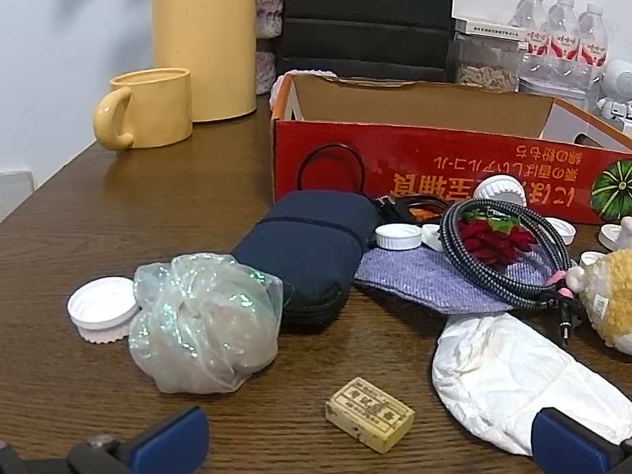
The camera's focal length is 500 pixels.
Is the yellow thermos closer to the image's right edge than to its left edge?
No
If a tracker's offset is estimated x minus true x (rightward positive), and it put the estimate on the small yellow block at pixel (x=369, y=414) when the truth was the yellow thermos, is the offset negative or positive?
Positive
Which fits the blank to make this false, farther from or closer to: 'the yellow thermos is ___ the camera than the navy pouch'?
Closer to
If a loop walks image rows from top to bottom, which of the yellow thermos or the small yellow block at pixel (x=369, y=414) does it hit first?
The yellow thermos
